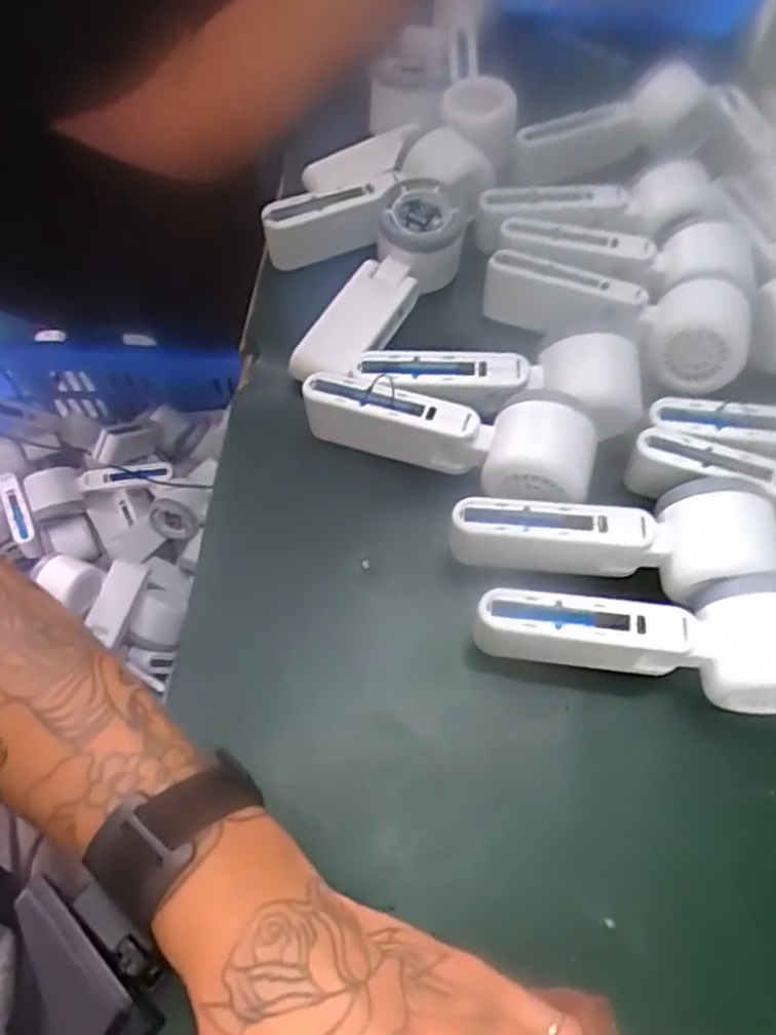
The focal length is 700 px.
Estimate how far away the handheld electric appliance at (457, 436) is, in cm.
39.3
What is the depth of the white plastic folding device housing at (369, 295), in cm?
45.0
